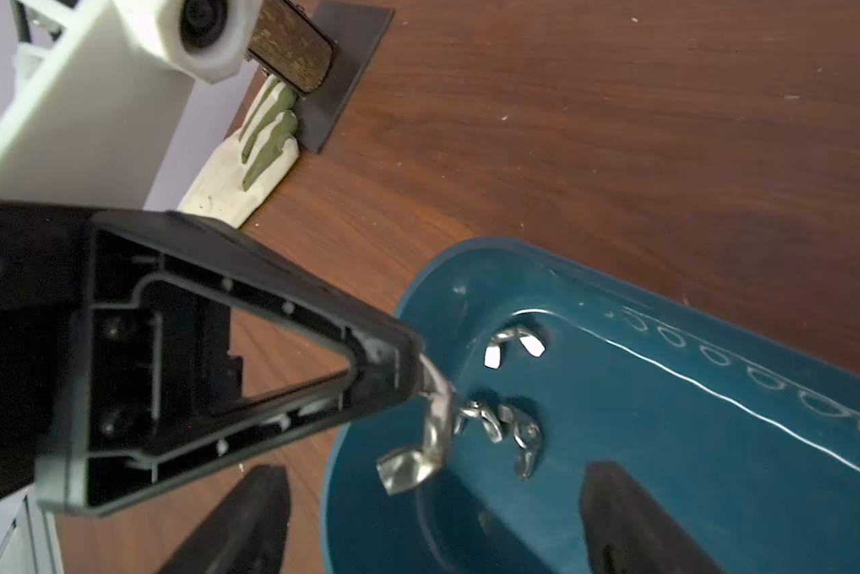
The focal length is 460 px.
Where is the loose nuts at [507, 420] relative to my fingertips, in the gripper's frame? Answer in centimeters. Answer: The hand-frame displacement from the fingertips to the loose nuts at [507, 420] is 4.6 cm to the right, 9.6 cm down and 10.5 cm forward.
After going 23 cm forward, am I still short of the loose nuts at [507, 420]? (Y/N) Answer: N
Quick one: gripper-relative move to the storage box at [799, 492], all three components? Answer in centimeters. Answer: 13.7 cm to the right, 6.3 cm down and 4.5 cm forward to get there.
